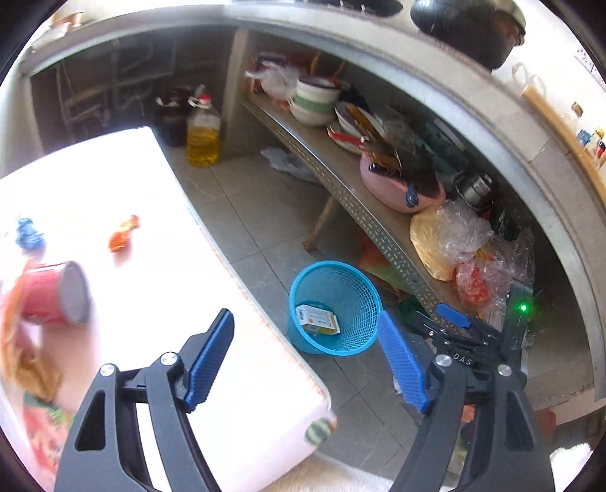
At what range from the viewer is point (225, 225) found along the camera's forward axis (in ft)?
2.753

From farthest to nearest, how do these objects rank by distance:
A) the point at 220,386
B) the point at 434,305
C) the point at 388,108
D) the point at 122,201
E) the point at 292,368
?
the point at 388,108 → the point at 434,305 → the point at 122,201 → the point at 292,368 → the point at 220,386

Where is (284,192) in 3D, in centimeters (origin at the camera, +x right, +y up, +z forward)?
(-8.3, 28.1, 102.7)

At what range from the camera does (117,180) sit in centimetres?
26.3

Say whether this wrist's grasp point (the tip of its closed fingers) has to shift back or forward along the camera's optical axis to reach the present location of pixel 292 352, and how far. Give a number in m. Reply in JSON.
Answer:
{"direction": "forward", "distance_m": 0.090}

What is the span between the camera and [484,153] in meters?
0.255

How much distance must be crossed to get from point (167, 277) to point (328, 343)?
0.571 metres

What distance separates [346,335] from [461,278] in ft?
1.236

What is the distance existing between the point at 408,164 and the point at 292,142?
0.359 meters

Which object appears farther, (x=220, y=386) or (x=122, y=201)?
(x=122, y=201)

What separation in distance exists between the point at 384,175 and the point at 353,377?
597mm

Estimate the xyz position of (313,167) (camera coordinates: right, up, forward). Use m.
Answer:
(0.030, 0.253, 0.643)

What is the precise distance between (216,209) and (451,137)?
0.880 meters

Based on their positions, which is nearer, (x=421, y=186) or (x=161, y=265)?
(x=161, y=265)

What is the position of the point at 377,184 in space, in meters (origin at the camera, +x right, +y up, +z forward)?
(0.184, 0.174, 0.543)

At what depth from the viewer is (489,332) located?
21.5cm

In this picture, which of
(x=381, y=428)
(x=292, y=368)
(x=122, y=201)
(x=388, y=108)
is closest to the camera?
(x=292, y=368)

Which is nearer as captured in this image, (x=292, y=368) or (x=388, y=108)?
(x=292, y=368)

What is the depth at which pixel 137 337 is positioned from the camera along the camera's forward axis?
17.7 centimetres

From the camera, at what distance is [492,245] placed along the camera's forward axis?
402 millimetres

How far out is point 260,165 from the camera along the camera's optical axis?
1.088 m

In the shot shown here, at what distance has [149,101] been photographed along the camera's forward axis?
35.99 inches

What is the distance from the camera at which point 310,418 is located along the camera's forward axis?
0.185 meters

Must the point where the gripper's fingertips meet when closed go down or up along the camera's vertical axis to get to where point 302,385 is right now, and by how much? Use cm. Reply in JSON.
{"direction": "down", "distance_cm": 9.3}

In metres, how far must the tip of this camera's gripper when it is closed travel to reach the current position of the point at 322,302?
0.629

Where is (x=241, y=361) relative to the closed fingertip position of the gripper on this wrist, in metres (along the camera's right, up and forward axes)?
(-0.059, -0.067, 0.070)

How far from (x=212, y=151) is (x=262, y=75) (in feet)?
1.449
